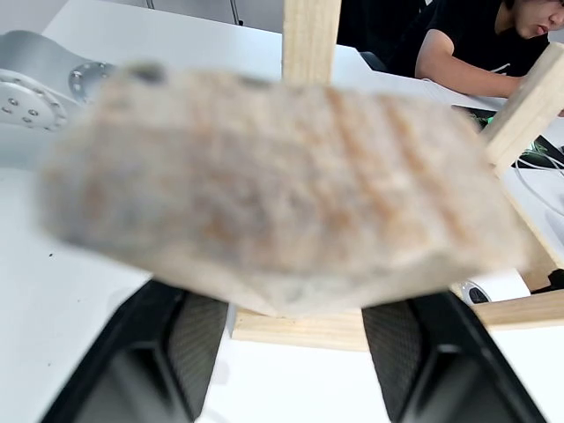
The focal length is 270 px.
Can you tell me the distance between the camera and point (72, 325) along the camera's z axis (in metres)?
0.197

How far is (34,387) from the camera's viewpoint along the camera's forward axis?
6.80 inches

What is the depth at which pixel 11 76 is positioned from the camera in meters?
0.176

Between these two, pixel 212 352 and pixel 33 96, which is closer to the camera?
pixel 212 352

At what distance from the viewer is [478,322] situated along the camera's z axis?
0.061 meters

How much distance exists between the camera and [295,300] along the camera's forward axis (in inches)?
2.47

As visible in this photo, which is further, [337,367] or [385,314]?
[337,367]

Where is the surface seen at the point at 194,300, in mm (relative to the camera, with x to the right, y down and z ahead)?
(-22, 18, 65)

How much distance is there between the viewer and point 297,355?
21.1 centimetres

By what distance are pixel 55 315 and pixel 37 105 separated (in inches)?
6.24

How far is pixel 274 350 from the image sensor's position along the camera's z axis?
0.692ft

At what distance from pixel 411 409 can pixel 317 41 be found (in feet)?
0.361

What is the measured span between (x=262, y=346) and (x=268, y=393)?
0.032 meters

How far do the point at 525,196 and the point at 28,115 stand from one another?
581 millimetres

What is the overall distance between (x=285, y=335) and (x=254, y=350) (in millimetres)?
28

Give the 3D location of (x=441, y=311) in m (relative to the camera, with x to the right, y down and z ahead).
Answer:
(0.036, 0.020, 0.061)

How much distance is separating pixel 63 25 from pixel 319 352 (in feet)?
2.024

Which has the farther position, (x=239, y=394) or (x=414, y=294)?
(x=239, y=394)

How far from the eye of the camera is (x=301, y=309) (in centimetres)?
6.6

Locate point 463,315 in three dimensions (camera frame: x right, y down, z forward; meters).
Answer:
(0.040, 0.021, 0.061)

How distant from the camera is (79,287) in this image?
0.698ft
